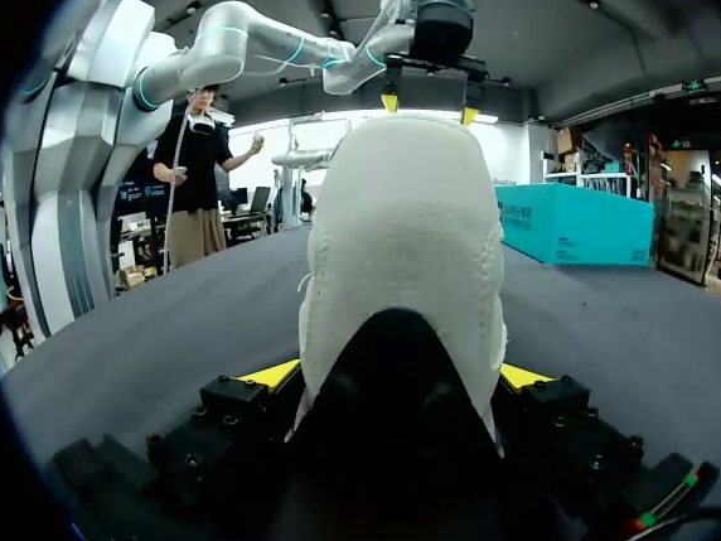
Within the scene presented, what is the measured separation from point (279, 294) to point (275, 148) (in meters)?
5.513

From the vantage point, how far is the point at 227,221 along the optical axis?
1742 millimetres

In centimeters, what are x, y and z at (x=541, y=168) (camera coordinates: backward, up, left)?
(-398.5, 201.7, -343.9)

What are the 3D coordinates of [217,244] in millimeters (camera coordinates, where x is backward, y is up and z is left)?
(-1428, 154, 867)

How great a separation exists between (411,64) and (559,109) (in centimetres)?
512.4

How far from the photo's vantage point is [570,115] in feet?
10.074

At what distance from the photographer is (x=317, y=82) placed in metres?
4.333

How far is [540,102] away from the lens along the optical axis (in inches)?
140.63

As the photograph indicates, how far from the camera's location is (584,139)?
237.8 cm

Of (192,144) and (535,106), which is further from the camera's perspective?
(535,106)

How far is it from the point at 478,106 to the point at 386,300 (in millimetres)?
329

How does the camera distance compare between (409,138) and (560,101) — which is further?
(560,101)

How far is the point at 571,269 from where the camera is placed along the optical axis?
32.2 cm

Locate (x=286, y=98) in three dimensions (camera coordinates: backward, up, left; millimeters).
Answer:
(-4485, 3475, 1637)

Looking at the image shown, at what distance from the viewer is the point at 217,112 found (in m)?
3.653

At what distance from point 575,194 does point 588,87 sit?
429.5 cm

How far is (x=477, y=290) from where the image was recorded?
0.069 metres

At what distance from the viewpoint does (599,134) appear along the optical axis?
1.967m

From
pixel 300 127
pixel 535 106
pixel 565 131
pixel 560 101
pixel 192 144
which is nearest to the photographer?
pixel 192 144

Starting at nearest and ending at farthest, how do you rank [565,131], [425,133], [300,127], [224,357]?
[425,133] → [224,357] → [300,127] → [565,131]

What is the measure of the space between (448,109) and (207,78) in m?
5.007

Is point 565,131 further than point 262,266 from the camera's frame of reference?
Yes

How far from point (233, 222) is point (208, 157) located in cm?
60.9
